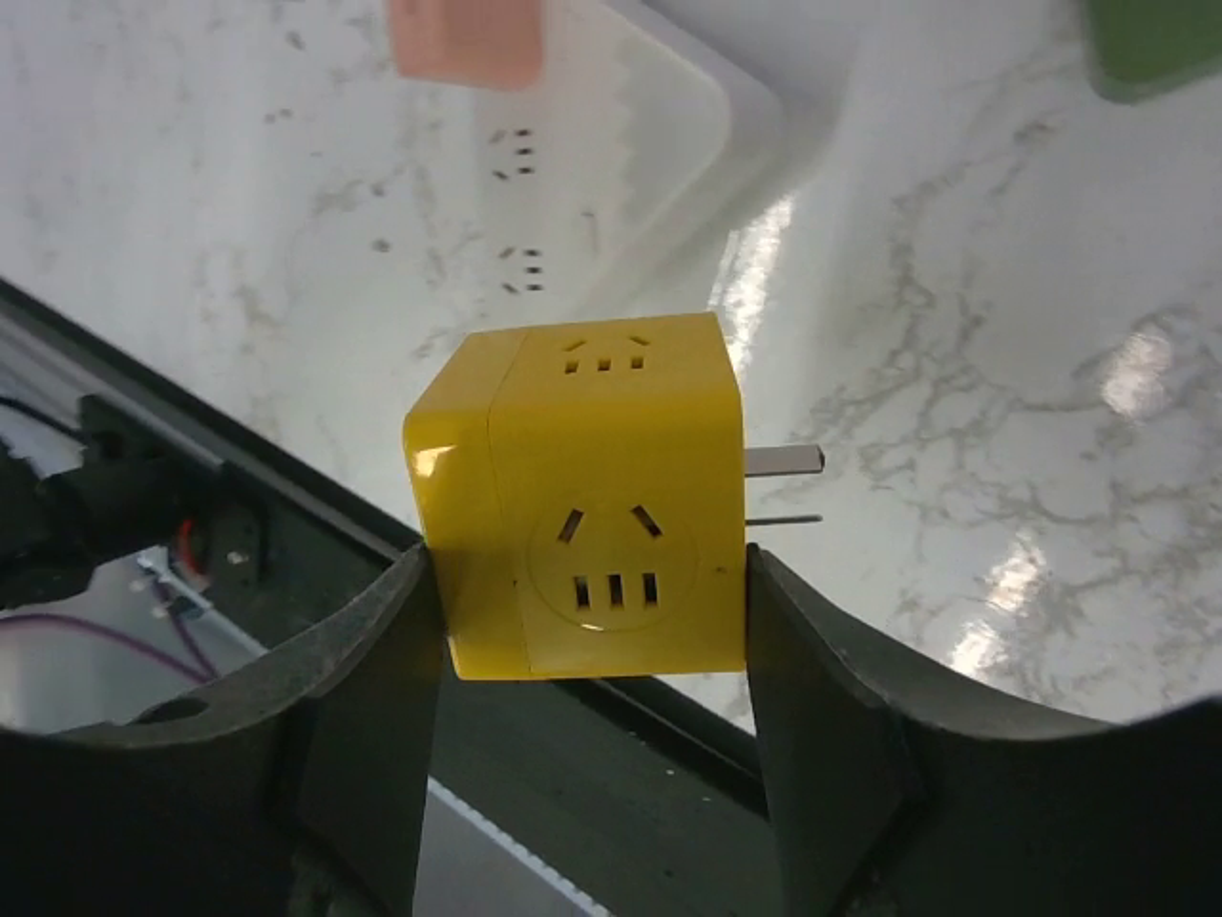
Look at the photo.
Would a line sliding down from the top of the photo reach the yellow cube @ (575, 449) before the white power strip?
No
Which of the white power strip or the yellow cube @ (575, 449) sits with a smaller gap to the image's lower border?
The yellow cube
